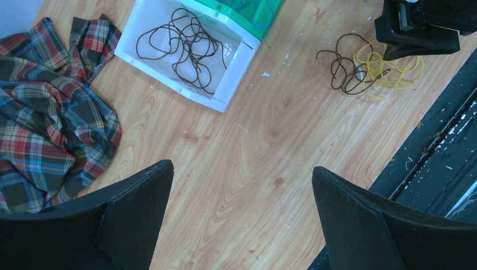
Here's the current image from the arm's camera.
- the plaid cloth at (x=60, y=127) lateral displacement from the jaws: Left 34.1 cm
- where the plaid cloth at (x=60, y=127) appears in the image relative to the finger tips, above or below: Above
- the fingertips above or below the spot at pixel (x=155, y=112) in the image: Below
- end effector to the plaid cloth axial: 21.1 cm
